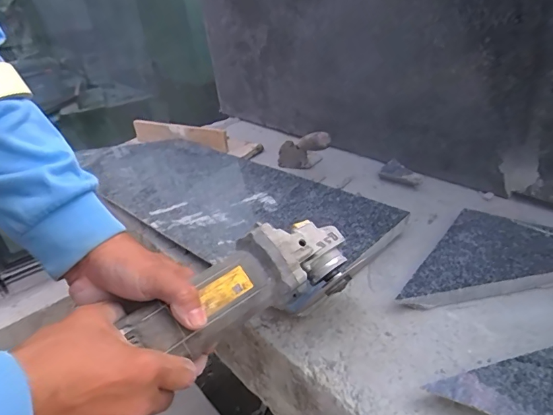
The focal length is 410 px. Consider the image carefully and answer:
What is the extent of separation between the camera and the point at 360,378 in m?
0.35

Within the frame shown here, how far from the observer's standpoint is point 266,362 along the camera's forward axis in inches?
16.86

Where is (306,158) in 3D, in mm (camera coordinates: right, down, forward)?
(58, -91, 771)

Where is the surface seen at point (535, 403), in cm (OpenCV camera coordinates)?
(19.3, 14.6, 28.8)

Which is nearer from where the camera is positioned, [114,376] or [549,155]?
[114,376]

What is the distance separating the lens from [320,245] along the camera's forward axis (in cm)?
36.8

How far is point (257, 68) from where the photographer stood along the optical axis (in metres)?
0.95

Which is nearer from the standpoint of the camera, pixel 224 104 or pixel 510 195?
pixel 510 195

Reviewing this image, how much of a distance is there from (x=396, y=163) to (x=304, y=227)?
375mm

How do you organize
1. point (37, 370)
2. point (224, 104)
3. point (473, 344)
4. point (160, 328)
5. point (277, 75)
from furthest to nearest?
point (224, 104), point (277, 75), point (473, 344), point (160, 328), point (37, 370)

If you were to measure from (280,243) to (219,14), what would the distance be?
0.81 metres

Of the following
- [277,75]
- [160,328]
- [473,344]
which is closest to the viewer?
[160,328]

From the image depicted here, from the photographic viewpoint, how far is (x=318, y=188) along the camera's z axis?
61.7cm

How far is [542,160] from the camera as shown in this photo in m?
0.55

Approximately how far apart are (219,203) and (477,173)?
1.304 feet

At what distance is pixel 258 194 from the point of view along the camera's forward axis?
24.94 inches

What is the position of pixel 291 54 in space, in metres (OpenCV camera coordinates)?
(0.033, -0.311, 0.849)

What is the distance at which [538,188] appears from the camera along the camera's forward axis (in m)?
0.54

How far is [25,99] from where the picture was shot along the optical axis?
0.34m

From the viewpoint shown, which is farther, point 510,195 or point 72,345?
point 510,195

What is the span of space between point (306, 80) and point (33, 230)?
637mm

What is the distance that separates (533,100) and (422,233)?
227 mm

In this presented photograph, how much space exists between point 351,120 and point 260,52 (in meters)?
0.27
